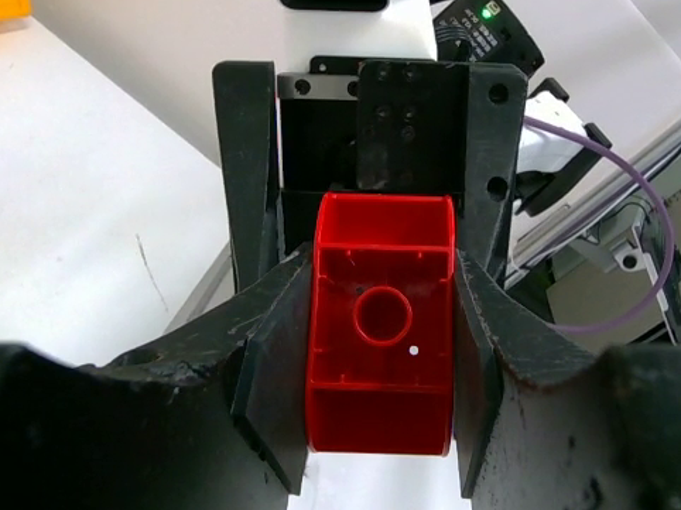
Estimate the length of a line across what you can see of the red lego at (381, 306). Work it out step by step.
True span ≈ 5.7 cm
Endpoints: (378, 452), (384, 195)
Span in the image = √((384 − 378)² + (452 − 195)²) = 257 px
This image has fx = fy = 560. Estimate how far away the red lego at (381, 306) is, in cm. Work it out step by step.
Distance from the camera = focal length × true span / span in the image = 560 × 5.7 / 257 = 12.4 cm
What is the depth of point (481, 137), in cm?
19.2
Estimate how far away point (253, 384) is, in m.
0.081
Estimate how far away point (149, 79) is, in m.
0.794
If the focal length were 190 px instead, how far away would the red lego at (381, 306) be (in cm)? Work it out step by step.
Distance from the camera = focal length × true span / span in the image = 190 × 5.7 / 257 = 4.2 cm
